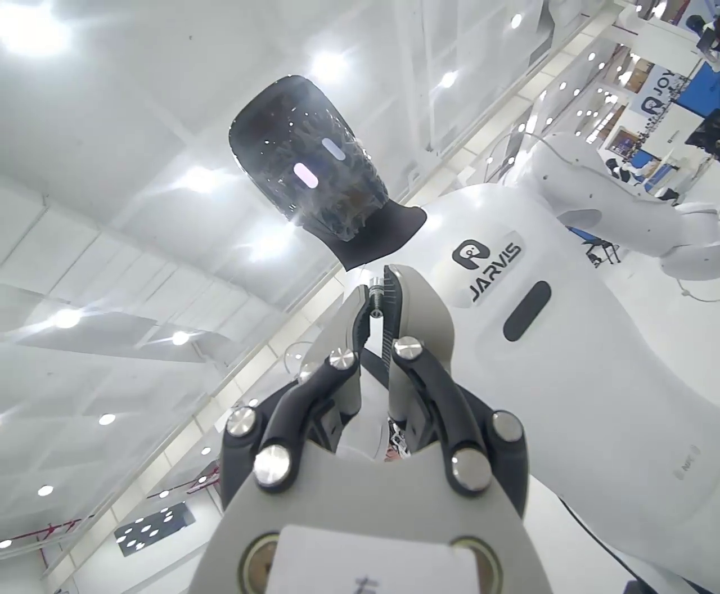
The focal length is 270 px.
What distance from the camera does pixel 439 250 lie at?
0.940 ft

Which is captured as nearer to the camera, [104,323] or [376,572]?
[376,572]

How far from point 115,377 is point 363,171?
20.750 feet

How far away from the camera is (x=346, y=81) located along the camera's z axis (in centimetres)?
368.7

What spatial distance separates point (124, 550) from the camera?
5.23m

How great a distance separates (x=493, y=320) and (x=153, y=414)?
298.06 inches

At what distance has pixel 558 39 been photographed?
405.5 cm

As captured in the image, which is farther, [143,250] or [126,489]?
[126,489]

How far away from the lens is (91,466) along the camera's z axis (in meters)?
5.13

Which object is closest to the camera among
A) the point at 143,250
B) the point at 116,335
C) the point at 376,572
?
the point at 376,572

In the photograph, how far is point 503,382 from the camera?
25.5cm

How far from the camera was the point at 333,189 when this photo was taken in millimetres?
350

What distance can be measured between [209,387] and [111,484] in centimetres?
350.2

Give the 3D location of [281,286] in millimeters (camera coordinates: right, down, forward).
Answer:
(-1714, 3, 5340)

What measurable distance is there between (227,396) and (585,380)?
6.48 metres

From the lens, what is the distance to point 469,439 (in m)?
0.06

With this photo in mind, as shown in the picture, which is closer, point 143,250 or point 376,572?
point 376,572

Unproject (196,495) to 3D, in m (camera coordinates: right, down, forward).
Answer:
(-4.097, 4.981, 5.933)

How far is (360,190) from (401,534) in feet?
1.17

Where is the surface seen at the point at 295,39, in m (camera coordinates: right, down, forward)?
(-0.896, -2.982, 3.069)

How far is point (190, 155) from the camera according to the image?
3.30m

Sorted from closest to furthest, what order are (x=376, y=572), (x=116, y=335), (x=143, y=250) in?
1. (x=376, y=572)
2. (x=143, y=250)
3. (x=116, y=335)

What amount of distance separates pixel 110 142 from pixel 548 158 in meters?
4.28
